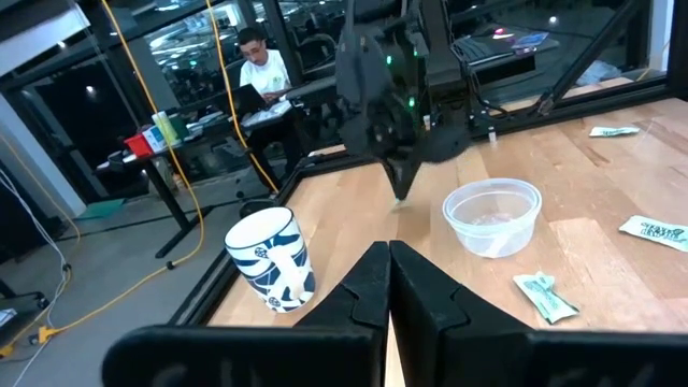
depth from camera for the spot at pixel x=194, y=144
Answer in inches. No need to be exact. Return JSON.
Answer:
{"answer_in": 86}
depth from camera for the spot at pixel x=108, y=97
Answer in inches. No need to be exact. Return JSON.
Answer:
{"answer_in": 137}
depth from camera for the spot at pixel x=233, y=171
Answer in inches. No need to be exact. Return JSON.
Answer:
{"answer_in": 140}
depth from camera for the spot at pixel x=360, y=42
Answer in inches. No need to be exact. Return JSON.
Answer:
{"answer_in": 14}
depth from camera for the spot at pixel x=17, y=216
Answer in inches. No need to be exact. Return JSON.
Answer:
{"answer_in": 138}
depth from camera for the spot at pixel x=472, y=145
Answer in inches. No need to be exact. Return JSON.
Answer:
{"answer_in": 26}
